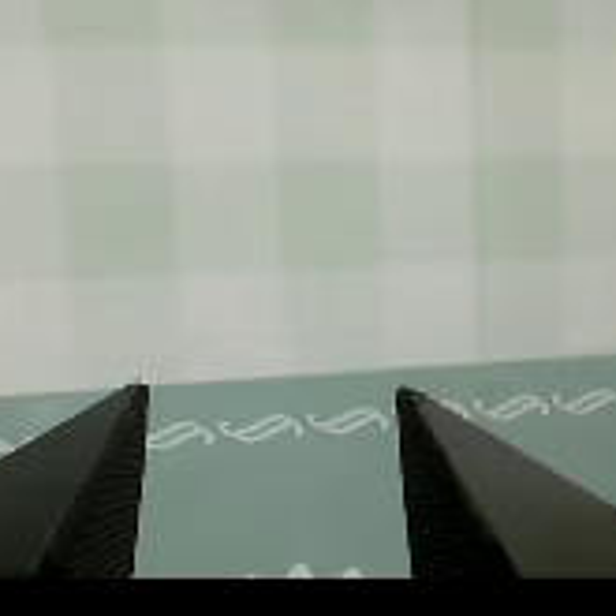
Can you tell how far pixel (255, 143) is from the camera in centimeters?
Approx. 31.8 cm
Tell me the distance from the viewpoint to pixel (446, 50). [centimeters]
Approx. 33.0 cm
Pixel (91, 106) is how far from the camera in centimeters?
Approx. 30.1 cm
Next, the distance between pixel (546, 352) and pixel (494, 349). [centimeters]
Approx. 2.3 cm
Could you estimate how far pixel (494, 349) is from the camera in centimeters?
Approx. 35.5 cm
